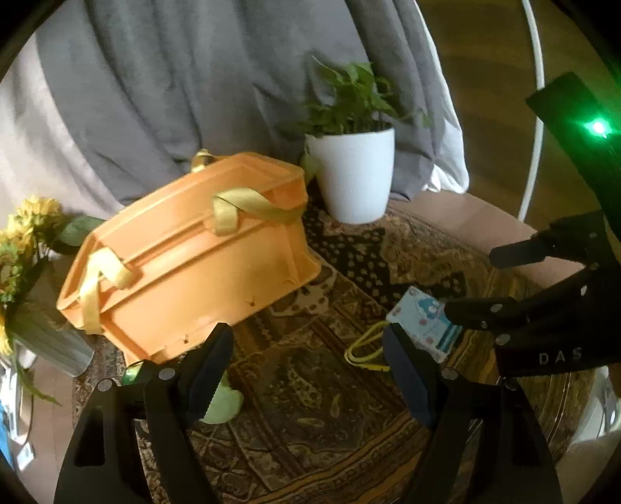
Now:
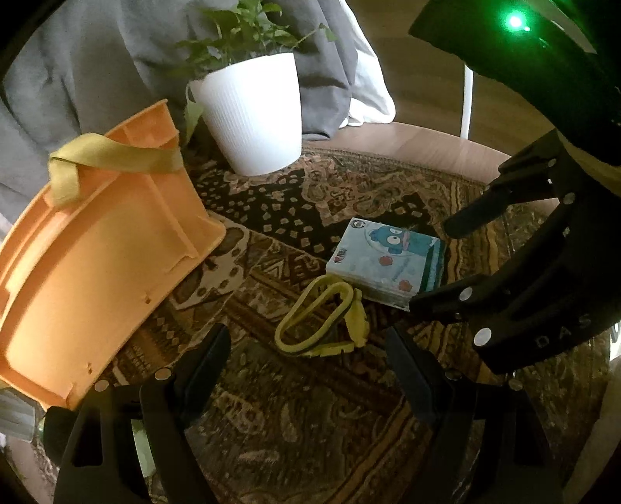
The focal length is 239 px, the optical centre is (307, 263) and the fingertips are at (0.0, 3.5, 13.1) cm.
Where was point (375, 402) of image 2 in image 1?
[391, 405]
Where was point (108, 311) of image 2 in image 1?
[219, 304]
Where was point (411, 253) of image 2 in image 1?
[440, 320]
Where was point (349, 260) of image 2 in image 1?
[401, 316]
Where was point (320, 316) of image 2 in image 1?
[374, 345]
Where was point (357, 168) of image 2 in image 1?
[425, 239]
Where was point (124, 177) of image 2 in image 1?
[266, 222]
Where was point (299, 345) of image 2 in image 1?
[356, 359]
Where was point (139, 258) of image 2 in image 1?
[256, 274]
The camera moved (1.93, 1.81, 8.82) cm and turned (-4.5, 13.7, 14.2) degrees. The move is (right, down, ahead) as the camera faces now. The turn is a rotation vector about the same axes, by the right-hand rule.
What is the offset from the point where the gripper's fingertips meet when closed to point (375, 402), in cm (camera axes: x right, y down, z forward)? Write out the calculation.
In image 1: (391, 405)
Lens distortion: too large to triangulate
Depth by eye ≈ 11.3 cm
Right of the camera ≈ 3.7 cm
Down from the camera ≈ 7.7 cm
Offset = (right, down, depth) - fingertips = (3.7, 7.7, 11.3) - (0.0, 3.5, 13.1) = (3.7, 4.2, -1.8) cm
Between the fingers? no
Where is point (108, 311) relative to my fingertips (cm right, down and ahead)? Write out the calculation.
In image 1: (219, 304)
Lens distortion: too large to triangulate
Depth by eye ≈ 14.4 cm
Right of the camera ≈ -16.6 cm
Down from the camera ≈ 4.0 cm
Offset = (right, down, depth) - fingertips = (-16.6, 4.0, 14.4) - (0.0, 3.5, 13.1) = (-16.6, 0.5, 1.3) cm
Between the fingers? no
